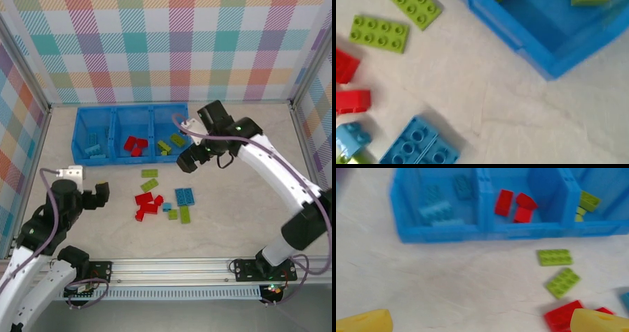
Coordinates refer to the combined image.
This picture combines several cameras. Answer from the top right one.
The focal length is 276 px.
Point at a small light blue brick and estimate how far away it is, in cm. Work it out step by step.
Position in the image: (349, 136)
Edges: (340, 125), (361, 149)
Apparent size = sqrt((361 - 340)^2 + (149 - 125)^2) = 32 px
Real size: about 3.4 cm
Depth = focal length * real size / apparent size = 276 * 3.4 / 32 = 29.3 cm
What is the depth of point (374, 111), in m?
0.313
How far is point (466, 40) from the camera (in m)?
0.308
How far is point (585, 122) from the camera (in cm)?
29.2
